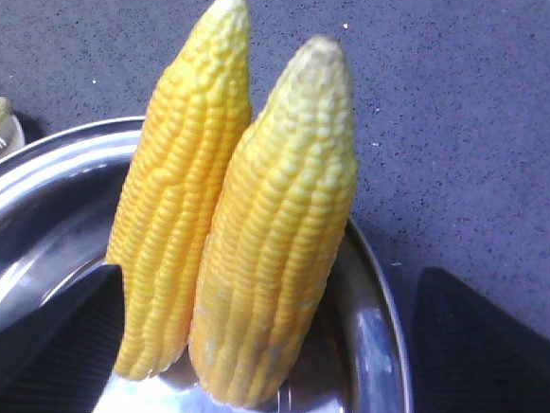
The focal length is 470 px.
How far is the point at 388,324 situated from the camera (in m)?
0.171

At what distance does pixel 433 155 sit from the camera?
35.1 cm

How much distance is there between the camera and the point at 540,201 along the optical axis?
12.68 inches

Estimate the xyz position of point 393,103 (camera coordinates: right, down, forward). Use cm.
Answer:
(9.7, -8.3, 37.8)

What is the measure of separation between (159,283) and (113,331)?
3.59 inches

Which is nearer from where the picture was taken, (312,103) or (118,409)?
(312,103)

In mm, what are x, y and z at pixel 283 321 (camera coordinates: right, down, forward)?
(3, 41, 170)

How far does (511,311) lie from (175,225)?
21.9 cm

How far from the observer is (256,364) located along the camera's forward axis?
0.190 metres

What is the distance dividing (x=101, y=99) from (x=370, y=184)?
26.0 centimetres

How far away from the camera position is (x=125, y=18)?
0.483 metres

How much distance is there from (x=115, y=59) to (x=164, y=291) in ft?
1.084

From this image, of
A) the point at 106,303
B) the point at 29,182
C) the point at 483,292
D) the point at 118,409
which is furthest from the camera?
the point at 483,292

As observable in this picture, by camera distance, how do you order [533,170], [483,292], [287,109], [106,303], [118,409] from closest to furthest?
1. [106,303]
2. [287,109]
3. [118,409]
4. [483,292]
5. [533,170]

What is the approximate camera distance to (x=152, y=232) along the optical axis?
19.1cm

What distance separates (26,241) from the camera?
24.5 cm

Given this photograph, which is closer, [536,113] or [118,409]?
[118,409]

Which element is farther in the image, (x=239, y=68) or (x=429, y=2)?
(x=429, y=2)

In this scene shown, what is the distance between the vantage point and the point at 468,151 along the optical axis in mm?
348

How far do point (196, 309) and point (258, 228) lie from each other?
0.074 metres

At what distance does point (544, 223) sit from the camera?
315mm

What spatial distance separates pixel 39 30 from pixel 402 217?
1.400 ft

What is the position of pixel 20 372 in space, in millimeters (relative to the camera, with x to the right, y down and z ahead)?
(-38, 25, 72)
